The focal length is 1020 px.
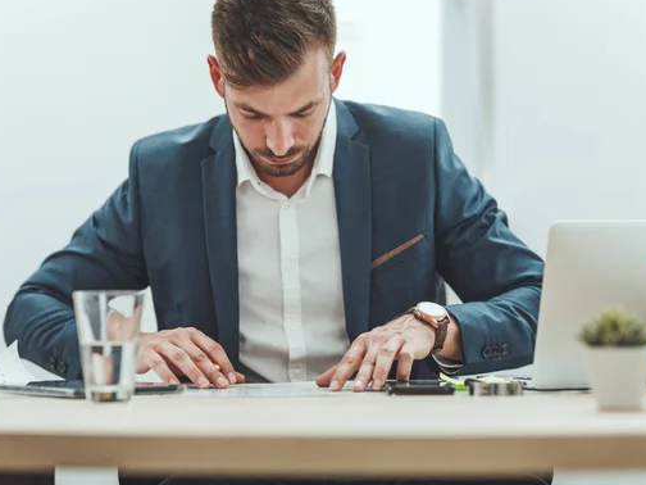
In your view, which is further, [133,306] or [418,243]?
[418,243]

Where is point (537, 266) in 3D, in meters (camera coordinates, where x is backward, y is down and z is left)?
(-1.98, 0.05, -0.41)

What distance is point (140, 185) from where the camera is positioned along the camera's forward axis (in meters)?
2.17

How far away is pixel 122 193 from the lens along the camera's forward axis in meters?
2.22

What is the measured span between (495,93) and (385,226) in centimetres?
66

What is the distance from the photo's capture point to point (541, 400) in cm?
118

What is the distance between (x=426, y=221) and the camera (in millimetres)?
2111

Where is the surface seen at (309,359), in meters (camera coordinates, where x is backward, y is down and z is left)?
(-2.05, 0.23, 0.03)

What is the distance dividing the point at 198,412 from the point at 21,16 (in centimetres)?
184

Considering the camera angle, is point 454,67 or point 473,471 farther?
point 454,67

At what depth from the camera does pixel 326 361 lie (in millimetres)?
2056

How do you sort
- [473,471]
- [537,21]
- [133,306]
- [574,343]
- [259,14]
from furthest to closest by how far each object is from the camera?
[537,21] > [259,14] > [574,343] > [133,306] > [473,471]

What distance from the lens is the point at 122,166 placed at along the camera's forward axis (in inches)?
103

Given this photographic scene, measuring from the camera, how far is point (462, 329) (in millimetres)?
1704

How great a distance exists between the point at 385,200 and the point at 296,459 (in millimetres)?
1322

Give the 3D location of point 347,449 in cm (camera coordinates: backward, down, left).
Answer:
(-82, 17, -2)

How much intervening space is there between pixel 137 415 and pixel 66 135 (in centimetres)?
171

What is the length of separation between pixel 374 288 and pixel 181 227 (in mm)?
420

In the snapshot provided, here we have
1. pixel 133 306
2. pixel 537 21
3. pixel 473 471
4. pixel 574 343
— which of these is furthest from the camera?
pixel 537 21

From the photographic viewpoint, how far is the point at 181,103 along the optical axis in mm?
2608

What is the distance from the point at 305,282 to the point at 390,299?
18 centimetres

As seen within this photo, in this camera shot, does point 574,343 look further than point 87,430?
Yes

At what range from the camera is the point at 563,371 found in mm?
1355
